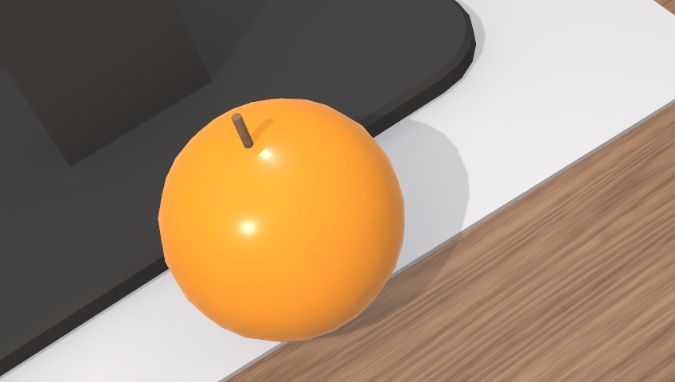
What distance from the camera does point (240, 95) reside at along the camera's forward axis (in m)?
0.352

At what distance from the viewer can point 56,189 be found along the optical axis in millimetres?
344

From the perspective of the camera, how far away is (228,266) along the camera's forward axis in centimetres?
25.7

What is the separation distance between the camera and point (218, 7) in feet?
1.264

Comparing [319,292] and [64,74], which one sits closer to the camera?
[319,292]

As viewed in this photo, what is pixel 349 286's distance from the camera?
26.3 cm

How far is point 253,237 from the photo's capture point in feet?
0.833

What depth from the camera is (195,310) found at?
311 mm

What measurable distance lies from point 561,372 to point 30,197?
0.179 metres

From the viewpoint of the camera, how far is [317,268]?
10.09 inches

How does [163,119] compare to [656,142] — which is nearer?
[656,142]

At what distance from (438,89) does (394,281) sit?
7.0 centimetres

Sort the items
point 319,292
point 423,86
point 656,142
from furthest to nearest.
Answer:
point 423,86, point 656,142, point 319,292

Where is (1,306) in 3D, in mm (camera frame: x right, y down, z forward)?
(-101, 35, 317)

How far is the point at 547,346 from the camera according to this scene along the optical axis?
278 millimetres

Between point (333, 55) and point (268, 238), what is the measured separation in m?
0.116

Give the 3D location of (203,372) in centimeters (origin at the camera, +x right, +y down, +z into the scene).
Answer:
(-3.8, 5.1, 29.7)

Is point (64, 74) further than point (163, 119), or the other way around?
point (163, 119)

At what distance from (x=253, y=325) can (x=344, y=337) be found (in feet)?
0.121

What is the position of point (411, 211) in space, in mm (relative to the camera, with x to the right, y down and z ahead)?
(22, 6, 316)

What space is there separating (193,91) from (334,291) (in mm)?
123

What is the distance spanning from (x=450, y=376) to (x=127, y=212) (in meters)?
0.115

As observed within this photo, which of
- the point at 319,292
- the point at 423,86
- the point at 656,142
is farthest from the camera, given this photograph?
the point at 423,86
